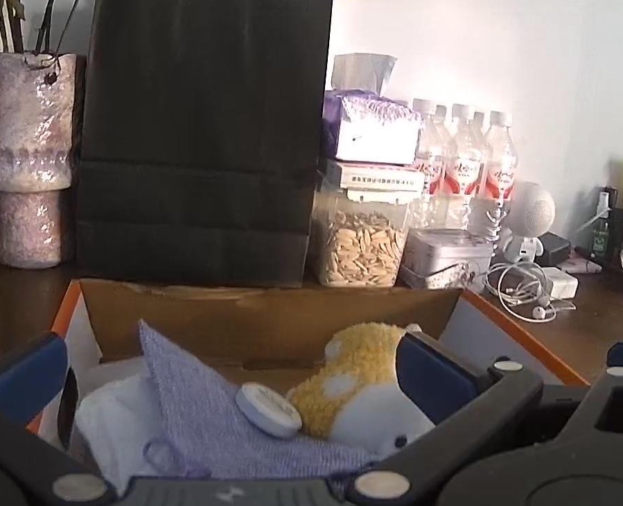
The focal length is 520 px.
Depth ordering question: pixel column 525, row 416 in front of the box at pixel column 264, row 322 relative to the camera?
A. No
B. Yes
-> B
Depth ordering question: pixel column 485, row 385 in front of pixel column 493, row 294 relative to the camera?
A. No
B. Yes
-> B
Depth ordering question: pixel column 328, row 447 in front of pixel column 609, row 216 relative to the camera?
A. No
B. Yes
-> B
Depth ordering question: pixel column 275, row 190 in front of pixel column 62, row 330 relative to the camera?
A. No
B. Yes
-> A
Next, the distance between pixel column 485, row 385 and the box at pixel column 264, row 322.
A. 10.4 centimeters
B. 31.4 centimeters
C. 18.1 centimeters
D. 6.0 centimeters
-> B
